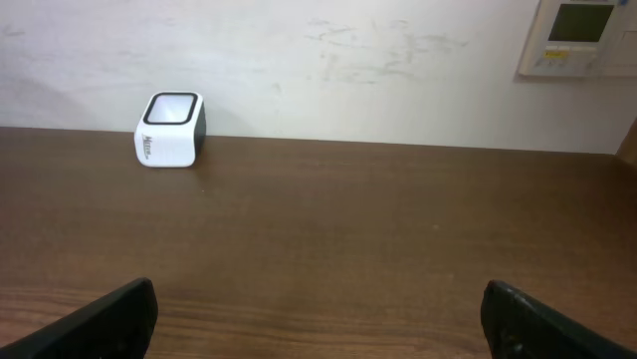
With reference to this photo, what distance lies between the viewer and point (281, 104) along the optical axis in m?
0.609

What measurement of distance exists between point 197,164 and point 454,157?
0.457 metres

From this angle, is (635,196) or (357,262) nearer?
(357,262)

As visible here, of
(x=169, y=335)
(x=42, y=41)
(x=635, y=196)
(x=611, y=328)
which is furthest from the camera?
(x=42, y=41)

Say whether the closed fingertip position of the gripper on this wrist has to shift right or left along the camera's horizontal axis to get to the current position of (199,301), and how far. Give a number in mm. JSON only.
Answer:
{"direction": "left", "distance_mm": 106}

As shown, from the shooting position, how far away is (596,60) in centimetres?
55.7

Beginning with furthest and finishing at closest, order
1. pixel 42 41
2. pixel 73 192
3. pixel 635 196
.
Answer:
pixel 42 41
pixel 635 196
pixel 73 192

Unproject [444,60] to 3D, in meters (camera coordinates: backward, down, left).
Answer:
(-0.564, -0.206, -0.226)

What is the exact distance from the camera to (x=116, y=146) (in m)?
0.581

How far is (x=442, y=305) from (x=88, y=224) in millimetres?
405

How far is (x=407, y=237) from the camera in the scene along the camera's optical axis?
38.7 cm

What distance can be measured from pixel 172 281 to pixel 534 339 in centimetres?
31.3

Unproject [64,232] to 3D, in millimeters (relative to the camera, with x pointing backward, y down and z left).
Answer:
(-369, 63, 290)

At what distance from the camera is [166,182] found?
47.3 cm

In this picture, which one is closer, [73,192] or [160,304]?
[160,304]

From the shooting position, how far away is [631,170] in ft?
1.927

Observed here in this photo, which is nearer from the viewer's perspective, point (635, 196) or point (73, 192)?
point (73, 192)

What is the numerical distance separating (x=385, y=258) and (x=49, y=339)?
324mm

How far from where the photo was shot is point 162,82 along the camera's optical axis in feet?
1.947

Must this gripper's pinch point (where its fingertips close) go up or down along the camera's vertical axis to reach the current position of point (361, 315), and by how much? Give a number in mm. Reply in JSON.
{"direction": "down", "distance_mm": 88}

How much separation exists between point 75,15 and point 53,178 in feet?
0.932

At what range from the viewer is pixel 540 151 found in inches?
25.29

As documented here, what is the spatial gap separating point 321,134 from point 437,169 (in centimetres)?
22.5

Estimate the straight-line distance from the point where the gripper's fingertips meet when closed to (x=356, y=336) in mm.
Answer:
204

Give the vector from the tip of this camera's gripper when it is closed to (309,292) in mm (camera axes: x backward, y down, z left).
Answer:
(-214, 75, 6)

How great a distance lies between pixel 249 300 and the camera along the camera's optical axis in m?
0.297

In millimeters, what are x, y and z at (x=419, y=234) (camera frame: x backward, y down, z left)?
(-394, 69, -127)
